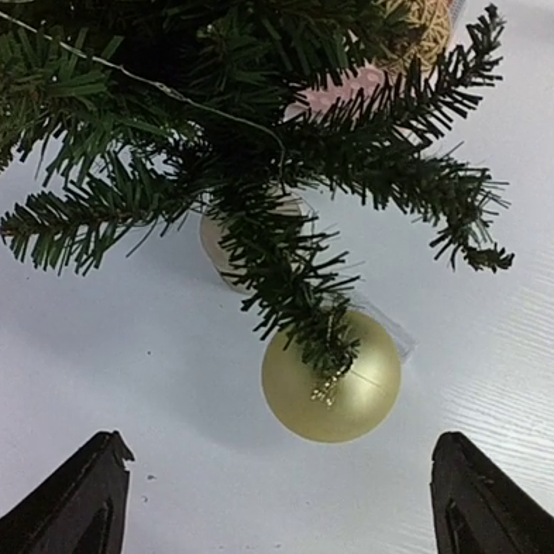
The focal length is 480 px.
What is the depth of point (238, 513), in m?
0.283
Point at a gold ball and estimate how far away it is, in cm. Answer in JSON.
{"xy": [362, 398], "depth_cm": 16.2}
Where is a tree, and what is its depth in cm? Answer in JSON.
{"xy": [234, 2], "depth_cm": 10.3}
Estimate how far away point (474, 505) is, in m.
0.069
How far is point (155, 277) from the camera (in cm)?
37.9
